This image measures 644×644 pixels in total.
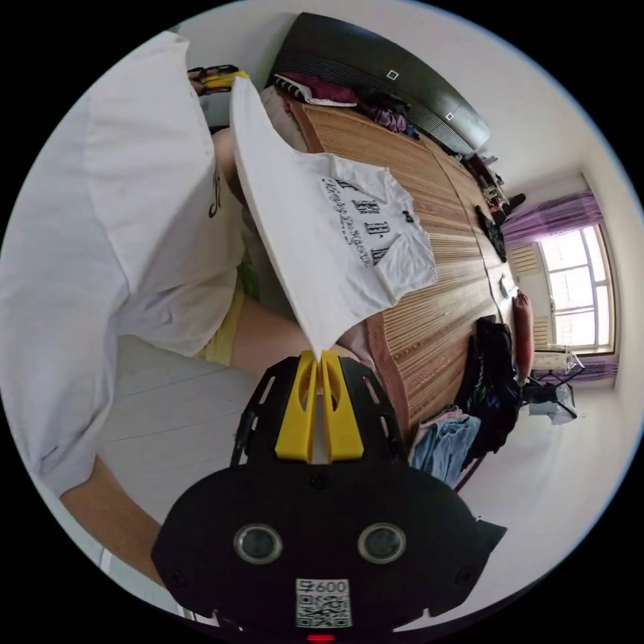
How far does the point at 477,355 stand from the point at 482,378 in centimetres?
13.6

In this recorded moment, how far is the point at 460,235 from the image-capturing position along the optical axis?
100.0cm

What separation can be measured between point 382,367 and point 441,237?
0.873 m

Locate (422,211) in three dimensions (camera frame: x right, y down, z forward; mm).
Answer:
(591, -667, 851)

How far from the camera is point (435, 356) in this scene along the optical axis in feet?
2.465

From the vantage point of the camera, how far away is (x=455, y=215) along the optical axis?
39.84 inches

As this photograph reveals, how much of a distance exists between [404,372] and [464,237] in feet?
3.763

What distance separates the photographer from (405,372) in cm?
67.9

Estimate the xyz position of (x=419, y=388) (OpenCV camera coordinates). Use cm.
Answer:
(41.6, 23.6, 69.3)

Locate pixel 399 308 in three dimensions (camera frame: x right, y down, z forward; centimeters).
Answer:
(32.1, -8.7, 70.6)

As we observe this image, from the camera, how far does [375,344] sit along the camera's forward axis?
0.660 m

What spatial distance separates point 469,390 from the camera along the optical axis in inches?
31.36

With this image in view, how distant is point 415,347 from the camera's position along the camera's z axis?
2.371 ft

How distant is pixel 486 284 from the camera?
109.4 cm

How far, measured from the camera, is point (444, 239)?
2.960 ft

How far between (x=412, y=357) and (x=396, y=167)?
1084mm

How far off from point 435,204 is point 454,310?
0.695 m

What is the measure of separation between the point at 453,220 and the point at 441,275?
0.570 metres
